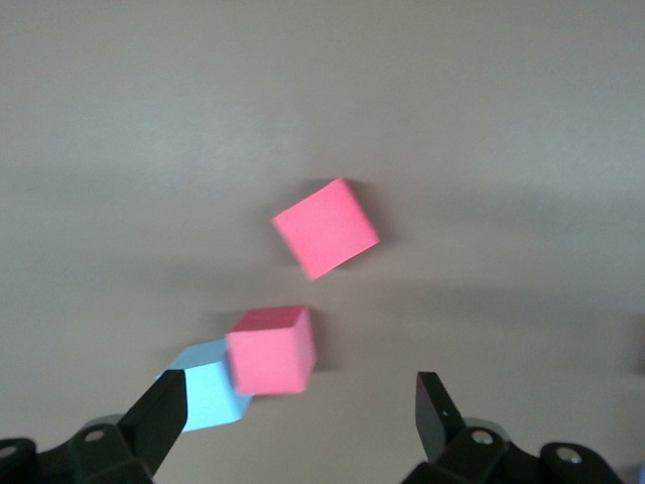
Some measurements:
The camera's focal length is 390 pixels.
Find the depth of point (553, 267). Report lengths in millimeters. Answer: ~357 mm
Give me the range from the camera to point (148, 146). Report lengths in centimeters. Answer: ~37.3 cm
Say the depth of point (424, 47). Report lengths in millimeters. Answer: ~335 mm
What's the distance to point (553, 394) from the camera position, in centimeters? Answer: ~37.9 cm
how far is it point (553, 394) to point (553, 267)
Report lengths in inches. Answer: ~5.1 in
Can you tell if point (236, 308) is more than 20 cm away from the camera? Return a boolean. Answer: true
